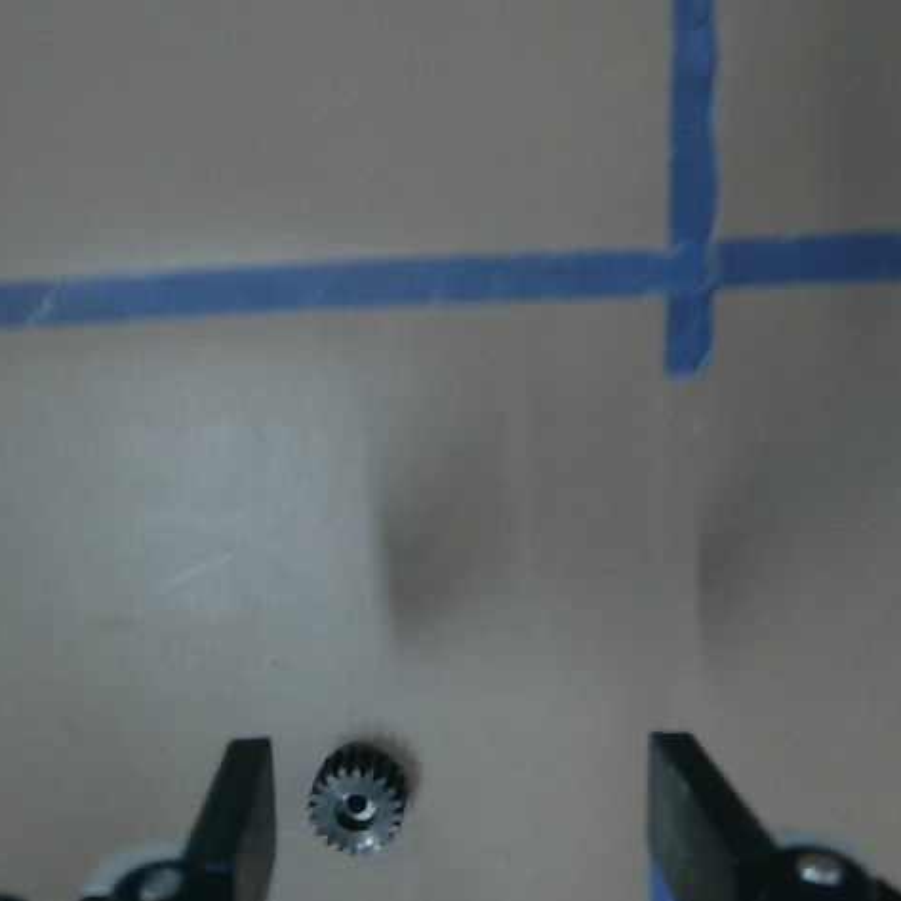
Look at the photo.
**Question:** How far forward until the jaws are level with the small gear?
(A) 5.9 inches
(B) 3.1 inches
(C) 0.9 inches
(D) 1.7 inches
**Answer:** D

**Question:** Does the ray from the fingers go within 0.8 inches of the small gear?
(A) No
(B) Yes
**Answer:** A

